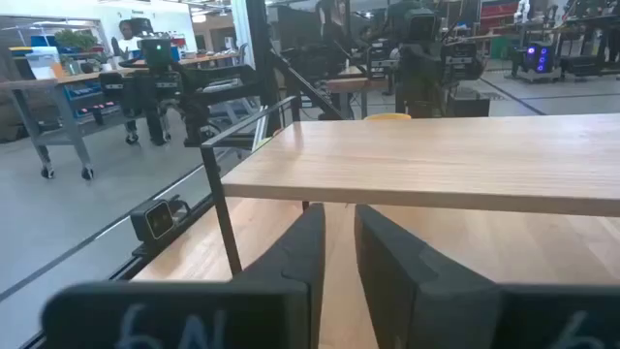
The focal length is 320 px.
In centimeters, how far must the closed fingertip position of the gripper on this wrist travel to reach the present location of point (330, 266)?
27.3

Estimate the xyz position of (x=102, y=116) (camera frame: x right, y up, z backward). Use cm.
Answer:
(-253.6, 70.5, -381.7)

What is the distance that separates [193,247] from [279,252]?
40.0cm

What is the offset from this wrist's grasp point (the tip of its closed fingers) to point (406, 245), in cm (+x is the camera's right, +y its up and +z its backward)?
(1.4, 0.1, 3.0)

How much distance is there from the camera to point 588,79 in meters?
4.074

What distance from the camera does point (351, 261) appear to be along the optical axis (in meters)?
0.369

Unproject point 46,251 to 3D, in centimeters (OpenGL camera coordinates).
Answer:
(-171.4, -50.1, -202.6)

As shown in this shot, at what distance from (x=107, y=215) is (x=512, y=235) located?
272.3cm

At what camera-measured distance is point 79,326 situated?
35mm

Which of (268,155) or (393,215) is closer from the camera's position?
(268,155)

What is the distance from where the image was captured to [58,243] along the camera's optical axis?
2100mm

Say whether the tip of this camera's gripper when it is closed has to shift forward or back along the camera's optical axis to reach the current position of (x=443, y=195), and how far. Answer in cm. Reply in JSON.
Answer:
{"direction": "forward", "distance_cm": 8.9}

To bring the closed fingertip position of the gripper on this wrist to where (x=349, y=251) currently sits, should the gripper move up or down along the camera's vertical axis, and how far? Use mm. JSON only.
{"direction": "down", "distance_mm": 76}

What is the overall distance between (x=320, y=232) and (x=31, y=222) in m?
3.213

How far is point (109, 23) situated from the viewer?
3.730 m

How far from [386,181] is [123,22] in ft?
15.226

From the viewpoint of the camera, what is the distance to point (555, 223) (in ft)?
1.285

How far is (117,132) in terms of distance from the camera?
5.029 m

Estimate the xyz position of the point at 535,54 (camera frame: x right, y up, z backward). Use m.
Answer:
(2.970, 1.574, -4.098)

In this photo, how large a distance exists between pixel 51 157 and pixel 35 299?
3.302 metres

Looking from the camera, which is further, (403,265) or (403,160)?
(403,160)

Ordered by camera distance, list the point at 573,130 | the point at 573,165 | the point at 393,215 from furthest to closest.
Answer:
the point at 393,215, the point at 573,130, the point at 573,165

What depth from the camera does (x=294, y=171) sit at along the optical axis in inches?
10.25

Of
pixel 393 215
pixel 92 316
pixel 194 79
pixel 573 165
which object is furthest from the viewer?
pixel 194 79

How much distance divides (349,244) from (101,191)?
317.3 centimetres

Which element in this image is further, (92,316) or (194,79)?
(194,79)

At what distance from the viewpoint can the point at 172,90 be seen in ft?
2.627
